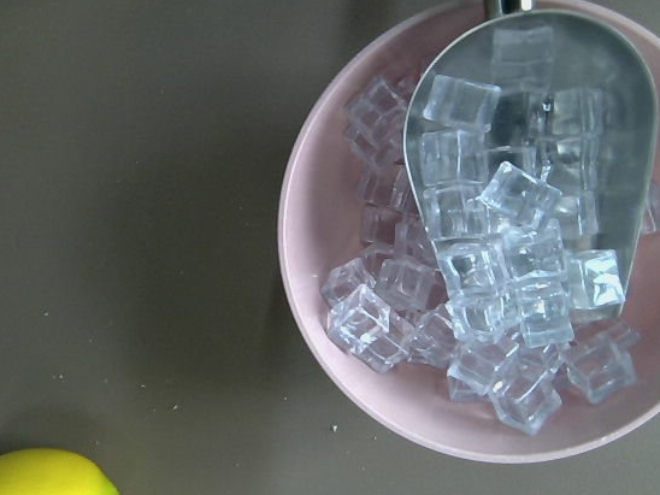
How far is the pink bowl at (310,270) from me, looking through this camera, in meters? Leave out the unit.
0.276
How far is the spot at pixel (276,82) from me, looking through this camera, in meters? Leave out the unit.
0.337
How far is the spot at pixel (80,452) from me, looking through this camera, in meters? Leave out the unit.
0.345
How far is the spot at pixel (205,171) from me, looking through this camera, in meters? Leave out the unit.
0.339
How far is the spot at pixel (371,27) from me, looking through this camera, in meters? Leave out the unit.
0.337
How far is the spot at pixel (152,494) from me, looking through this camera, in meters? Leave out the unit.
0.347
